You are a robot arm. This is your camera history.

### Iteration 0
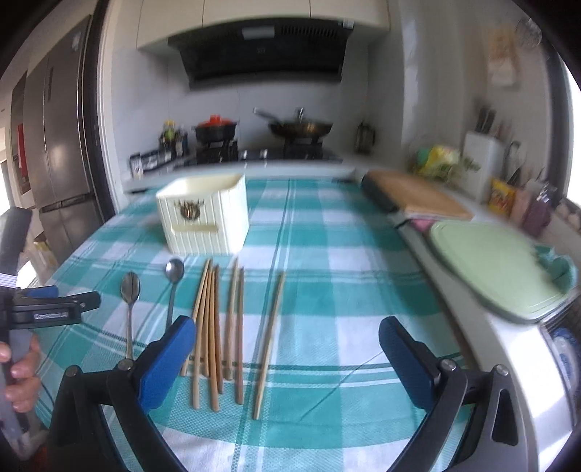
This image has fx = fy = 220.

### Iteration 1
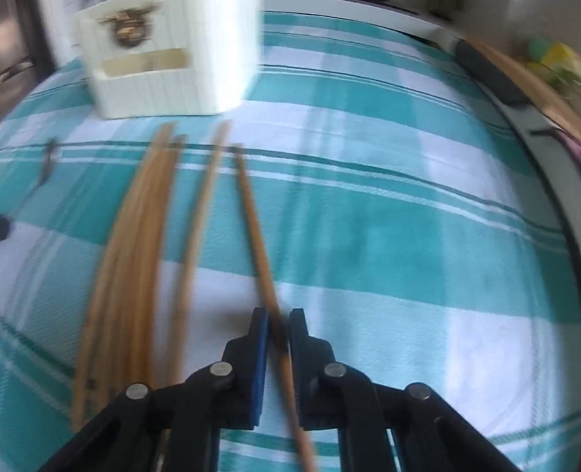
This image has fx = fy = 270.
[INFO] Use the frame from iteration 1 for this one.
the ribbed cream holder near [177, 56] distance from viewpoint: 6.5 inches.
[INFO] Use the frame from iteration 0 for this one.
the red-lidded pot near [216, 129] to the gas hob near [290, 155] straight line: 14.9 inches.
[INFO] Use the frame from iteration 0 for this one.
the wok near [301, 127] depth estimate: 33.8 inches.
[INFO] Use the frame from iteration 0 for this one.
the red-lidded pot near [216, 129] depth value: 35.6 inches.
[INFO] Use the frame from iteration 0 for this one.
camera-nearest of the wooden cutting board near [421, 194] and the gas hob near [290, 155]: The wooden cutting board.
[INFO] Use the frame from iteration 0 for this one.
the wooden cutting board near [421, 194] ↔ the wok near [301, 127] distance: 24.0 inches.
